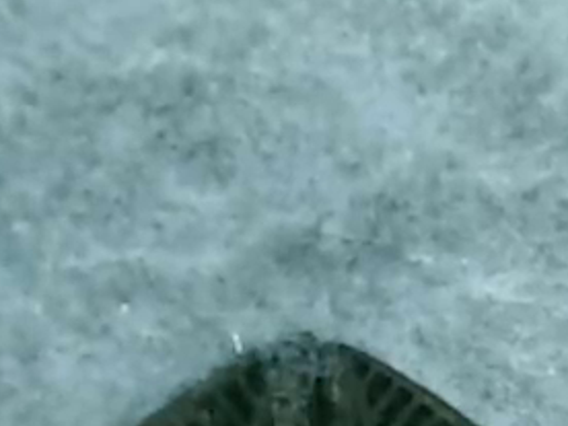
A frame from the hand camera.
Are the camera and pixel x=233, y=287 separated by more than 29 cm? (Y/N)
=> N
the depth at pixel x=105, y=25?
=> About 11.2 cm
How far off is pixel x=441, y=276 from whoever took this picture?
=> About 11.4 cm
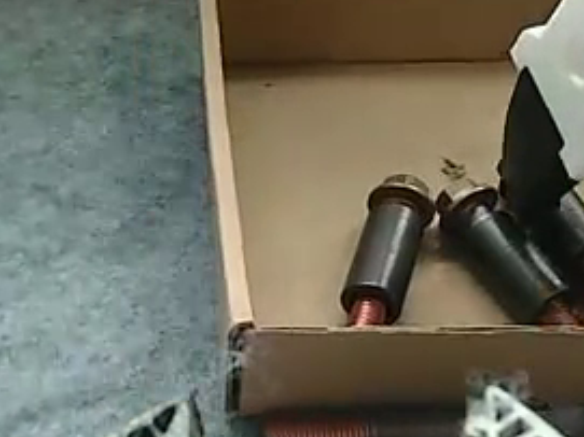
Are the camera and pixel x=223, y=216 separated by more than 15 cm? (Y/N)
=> Y
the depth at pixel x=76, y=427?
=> About 25.1 cm
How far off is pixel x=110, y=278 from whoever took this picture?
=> About 28.8 cm
